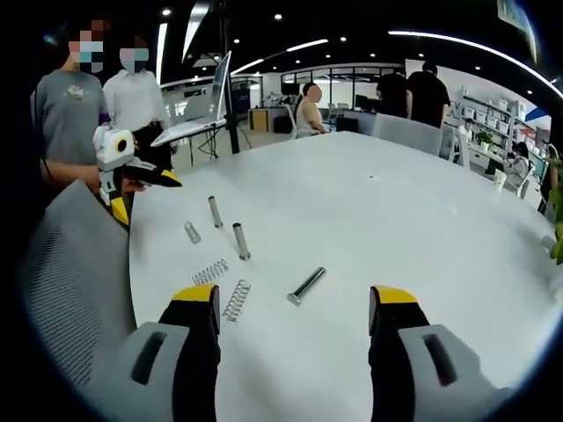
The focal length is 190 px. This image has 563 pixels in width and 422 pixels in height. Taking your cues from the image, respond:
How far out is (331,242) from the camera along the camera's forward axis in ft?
0.904

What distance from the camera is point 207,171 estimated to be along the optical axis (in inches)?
22.13

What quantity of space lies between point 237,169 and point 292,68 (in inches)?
254.25

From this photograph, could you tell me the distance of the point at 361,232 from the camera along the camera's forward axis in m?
0.289

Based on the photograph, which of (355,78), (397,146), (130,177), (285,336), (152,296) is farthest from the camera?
(355,78)

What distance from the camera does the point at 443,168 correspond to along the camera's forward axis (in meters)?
0.591

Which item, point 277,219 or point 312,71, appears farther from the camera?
point 312,71

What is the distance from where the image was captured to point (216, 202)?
388 millimetres

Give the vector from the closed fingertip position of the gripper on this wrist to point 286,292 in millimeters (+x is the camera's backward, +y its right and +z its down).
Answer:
(-79, -7, 38)

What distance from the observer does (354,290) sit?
20.0 cm

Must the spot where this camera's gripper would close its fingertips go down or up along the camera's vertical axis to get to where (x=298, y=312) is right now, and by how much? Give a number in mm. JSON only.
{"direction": "down", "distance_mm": 53}

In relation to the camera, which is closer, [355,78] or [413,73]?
[413,73]

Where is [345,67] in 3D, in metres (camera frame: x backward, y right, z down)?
(-4.564, 1.821, -4.552)

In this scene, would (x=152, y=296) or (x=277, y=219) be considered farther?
(x=277, y=219)

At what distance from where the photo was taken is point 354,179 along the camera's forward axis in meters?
0.467

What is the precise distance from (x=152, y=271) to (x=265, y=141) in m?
4.304

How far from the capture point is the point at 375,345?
0.064 metres

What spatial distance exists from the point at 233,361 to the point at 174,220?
0.995 ft

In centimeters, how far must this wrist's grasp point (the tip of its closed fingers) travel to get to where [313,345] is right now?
8.1

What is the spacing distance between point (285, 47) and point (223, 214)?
6037 mm

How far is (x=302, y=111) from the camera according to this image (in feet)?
7.465

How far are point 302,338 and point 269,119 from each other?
18.081 ft

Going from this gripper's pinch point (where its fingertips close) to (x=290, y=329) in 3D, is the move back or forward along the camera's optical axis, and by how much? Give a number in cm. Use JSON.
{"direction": "forward", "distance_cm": 3.8}

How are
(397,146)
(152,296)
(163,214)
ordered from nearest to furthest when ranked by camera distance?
(152,296) < (163,214) < (397,146)

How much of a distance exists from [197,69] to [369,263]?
6.464 meters

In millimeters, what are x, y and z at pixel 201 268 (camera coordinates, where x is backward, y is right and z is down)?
(-233, -125, 87)

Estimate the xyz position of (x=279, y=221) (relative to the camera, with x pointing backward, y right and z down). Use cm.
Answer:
(-32.2, -1.7, 2.5)
